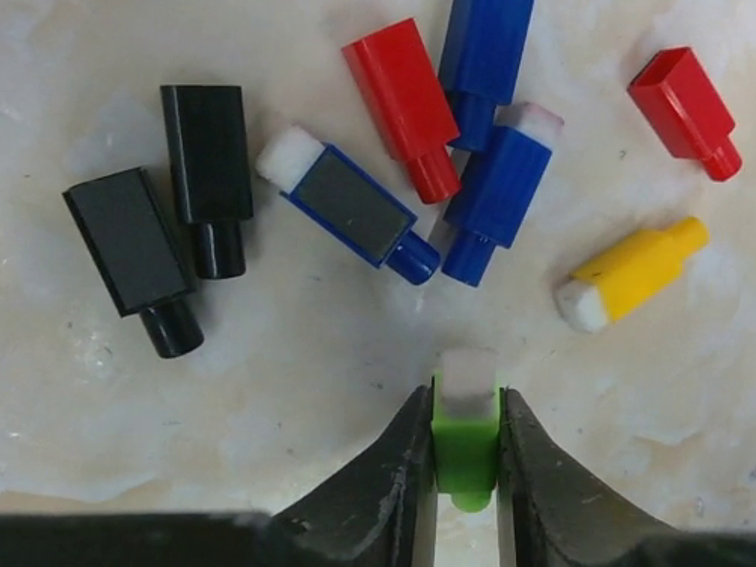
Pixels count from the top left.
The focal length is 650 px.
please estimate depth for the green pen cap at x=467, y=442
Answer:
In camera coordinates, the green pen cap at x=467, y=442 has a depth of 12.0 cm.
